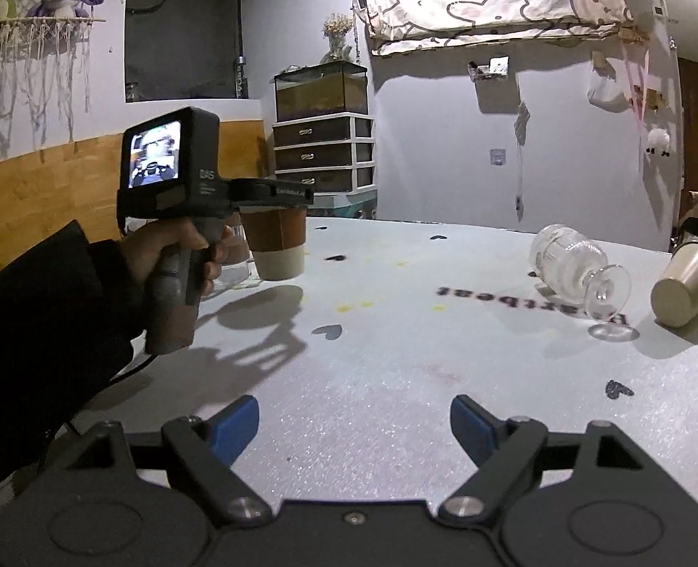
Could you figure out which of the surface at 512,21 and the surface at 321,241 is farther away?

the surface at 512,21

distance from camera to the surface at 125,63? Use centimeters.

98.8 cm

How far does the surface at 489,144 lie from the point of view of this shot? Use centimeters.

115.7 cm

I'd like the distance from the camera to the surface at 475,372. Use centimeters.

26.1 cm

